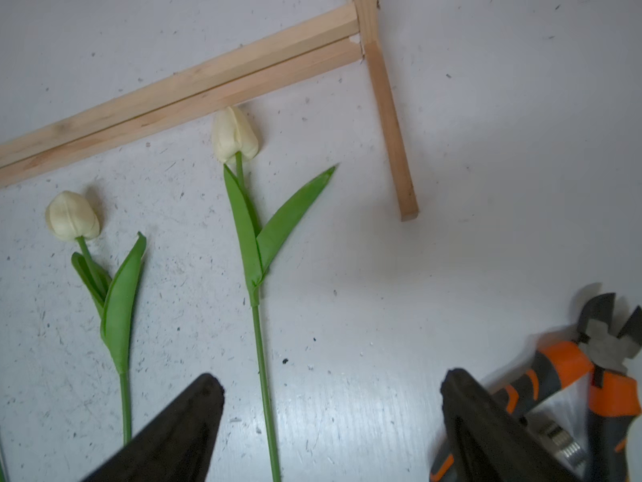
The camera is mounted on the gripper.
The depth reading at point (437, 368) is nineteen centimetres.
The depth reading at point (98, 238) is twenty-eight centimetres.
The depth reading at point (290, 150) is twenty-three centimetres.
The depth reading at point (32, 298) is twenty-nine centimetres.
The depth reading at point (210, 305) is twenty-four centimetres.
